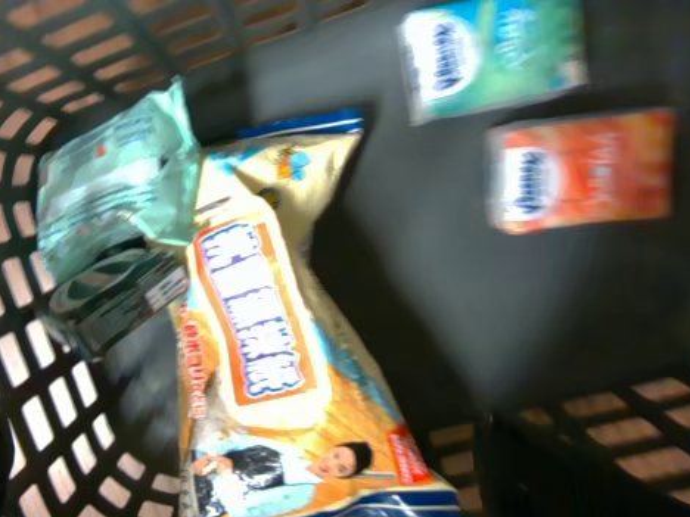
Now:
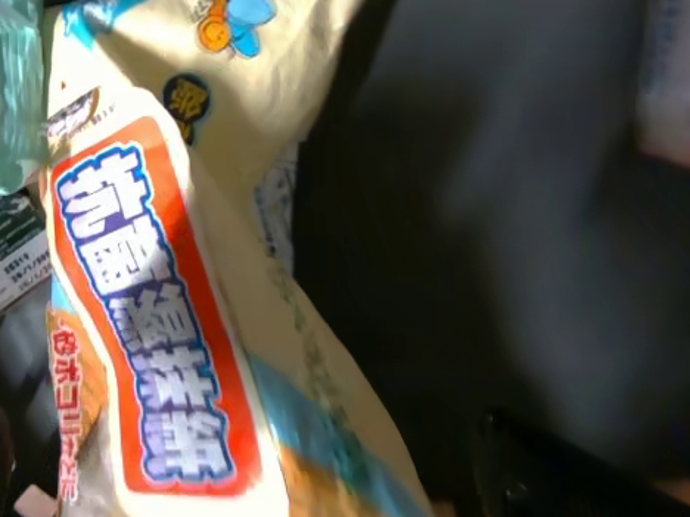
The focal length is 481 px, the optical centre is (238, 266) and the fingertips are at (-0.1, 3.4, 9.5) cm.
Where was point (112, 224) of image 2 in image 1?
[234, 260]
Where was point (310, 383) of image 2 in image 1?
[336, 336]
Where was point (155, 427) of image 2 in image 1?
[252, 368]
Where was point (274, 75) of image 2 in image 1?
[310, 188]
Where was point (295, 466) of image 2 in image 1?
[334, 373]
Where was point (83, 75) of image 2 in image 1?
[220, 189]
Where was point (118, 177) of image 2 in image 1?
[239, 237]
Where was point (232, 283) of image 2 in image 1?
[301, 287]
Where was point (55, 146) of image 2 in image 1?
[200, 222]
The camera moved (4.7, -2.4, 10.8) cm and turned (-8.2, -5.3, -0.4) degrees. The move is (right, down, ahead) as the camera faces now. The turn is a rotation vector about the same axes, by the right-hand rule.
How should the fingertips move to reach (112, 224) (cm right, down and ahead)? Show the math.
Match in image 1: (234, 260)
Lens distortion: small
With the camera's turn undone = (234, 260) rotated by (8.2, 5.3, 0.4) degrees = (279, 190)
Parallax in x = 279 - 112 = 167 px
Pixels from centre = 279 - 238 = 41 px
Depth = (focal length · move right - pixels from centre · move ahead) / parallax = (481 · 4.7 - 41 · 10.8) / 167 = (2260.7 - 442.8) / 167 = 1817.9 / 167 = 10.9 cm
Right of the camera = (x - centre x) · depth / focal length = (112 - 238) · 10.9 / 481 = -2.9 cm
Down from the camera = (y - centre y) · depth / focal length = (224 - 266) · 10.9 / 481 = -1.0 cm
From the fingertips = (right, down, depth) - fingertips = (-2.9, -1.0, 10.9) - (-0.1, 3.4, 9.5) = (-2.8, -4.4, 1.4) cm
If I closed now, would that point be between the fingertips? no
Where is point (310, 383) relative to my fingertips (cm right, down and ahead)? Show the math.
Match in image 1: (336, 336)
Lens distortion: small
With the camera's turn undone = (336, 336) rotated by (8.2, 5.3, 0.4) degrees = (382, 268)
Parallax in y = 268 - 383 = -115 px
Pixels from centre = 268 - 266 = 2 px
Depth = (focal length · move down - pixels from centre · move ahead) / parallax = (481 · (-2.4) - 2 · 10.8) / (-115) = (-1154.4 - 21.6) / (-115) = -1176 / (-115) = 10.2 cm
Right of the camera = (x - centre x) · depth / focal length = (310 - 238) · 10.2 / 481 = 1.5 cm
Down from the camera = (y - centre y) · depth / focal length = (383 - 266) · 10.2 / 481 = 2.5 cm
From the fingertips = (right, down, depth) - fingertips = (1.5, 2.5, 10.2) - (-0.1, 3.4, 9.5) = (1.6, -0.9, 0.7) cm
If I closed now, would that point be between the fingertips? maybe
